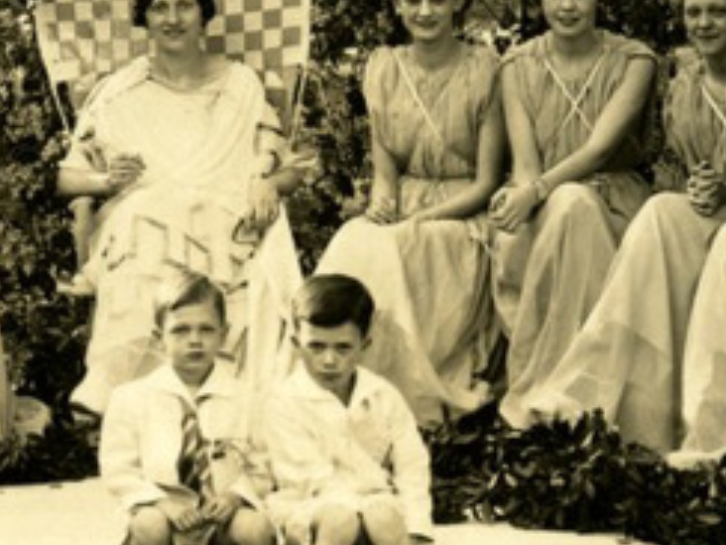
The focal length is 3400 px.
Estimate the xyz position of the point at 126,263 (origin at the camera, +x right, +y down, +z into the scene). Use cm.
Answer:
(-68, -3, 973)

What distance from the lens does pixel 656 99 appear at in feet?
33.7

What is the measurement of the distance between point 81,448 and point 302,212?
4.44ft

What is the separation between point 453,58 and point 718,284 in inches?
50.1

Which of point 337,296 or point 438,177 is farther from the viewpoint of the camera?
point 438,177

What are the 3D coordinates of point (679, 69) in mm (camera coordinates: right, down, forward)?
(941, -602, 10155)

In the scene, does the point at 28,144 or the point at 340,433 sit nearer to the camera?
the point at 340,433

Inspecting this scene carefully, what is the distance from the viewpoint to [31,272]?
1090 cm

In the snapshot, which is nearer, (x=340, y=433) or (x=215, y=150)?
(x=340, y=433)

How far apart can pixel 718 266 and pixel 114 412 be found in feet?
5.95

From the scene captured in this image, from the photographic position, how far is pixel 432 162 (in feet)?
33.0

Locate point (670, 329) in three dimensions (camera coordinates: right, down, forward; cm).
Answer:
(85, 16, 945)

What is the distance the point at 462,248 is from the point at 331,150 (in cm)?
117

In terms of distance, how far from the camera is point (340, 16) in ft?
36.3

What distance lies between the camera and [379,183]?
10078 mm

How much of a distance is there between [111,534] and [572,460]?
1228 millimetres

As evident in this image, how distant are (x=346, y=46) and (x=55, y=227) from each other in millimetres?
1127

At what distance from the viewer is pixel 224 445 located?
8.43 m

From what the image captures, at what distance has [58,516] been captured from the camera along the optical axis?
907 centimetres

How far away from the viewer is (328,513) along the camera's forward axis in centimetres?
817

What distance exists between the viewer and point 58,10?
34.9 feet
